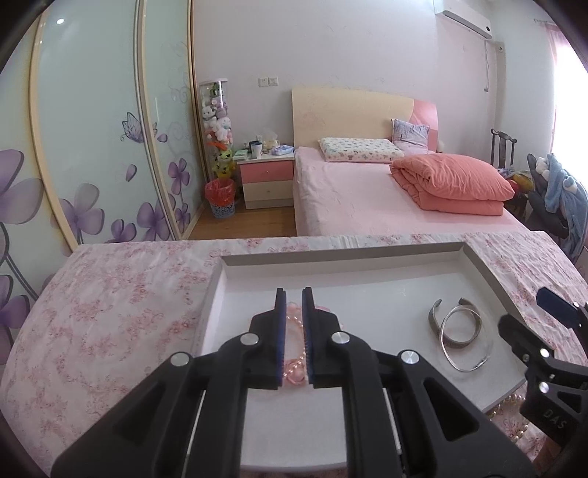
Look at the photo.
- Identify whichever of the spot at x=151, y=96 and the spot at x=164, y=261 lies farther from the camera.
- The spot at x=151, y=96.
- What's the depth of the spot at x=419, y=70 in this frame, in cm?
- 150.4 cm.
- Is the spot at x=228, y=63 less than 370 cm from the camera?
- Yes.
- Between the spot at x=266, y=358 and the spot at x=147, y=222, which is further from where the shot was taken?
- The spot at x=147, y=222.
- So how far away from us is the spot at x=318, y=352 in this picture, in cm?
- 7.2 cm.
